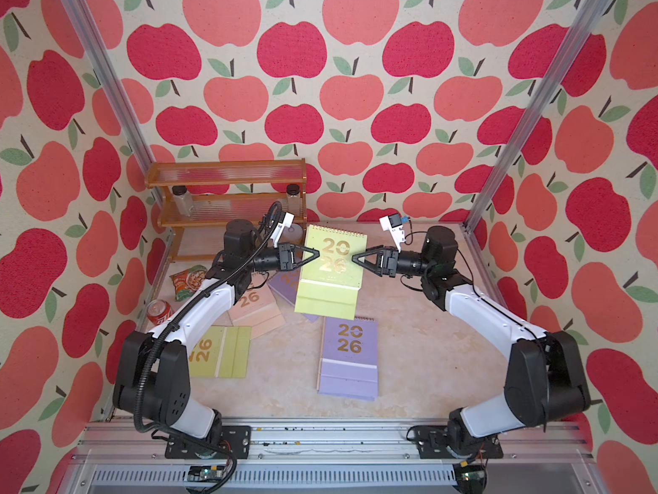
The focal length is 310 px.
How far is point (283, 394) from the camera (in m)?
0.833
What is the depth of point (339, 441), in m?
0.770
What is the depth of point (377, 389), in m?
0.805
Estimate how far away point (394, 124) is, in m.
0.972
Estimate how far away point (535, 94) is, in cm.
87.9
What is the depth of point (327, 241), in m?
0.751
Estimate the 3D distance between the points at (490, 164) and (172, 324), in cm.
110.2
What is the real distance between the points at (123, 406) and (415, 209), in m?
1.117
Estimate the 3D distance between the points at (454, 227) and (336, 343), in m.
0.710
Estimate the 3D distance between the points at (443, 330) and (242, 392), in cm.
61.9
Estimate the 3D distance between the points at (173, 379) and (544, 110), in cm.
113.3
